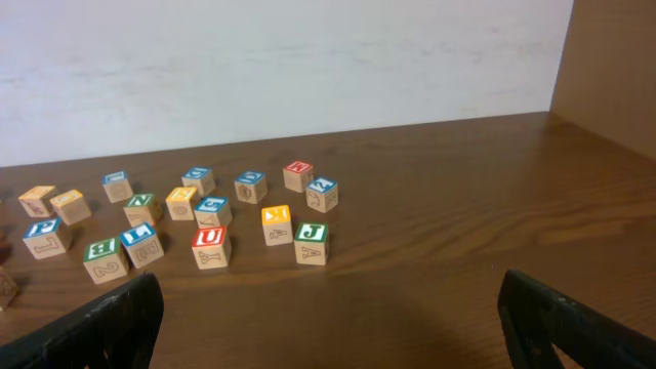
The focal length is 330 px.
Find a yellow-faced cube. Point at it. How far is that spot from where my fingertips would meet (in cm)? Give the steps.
Where the fingertips would meet: at (323, 305), depth ≈ 9.5 cm
Yellow-faced cube: at (182, 198), depth ≈ 39.8 cm
Ahead = object depth − fingertip depth = 39.8 − 9.5 = 30.3 cm
Right of the fingertips ≈ -17.0 cm
Down from the fingertips ≈ -1.6 cm
Straight-line distance = √(ahead² + right² + down²) = √(30.3² + (-17.0)² + (-1.6)²) = 34.8 cm
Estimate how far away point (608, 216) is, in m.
0.368
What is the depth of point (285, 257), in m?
0.345
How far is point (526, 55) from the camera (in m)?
0.606
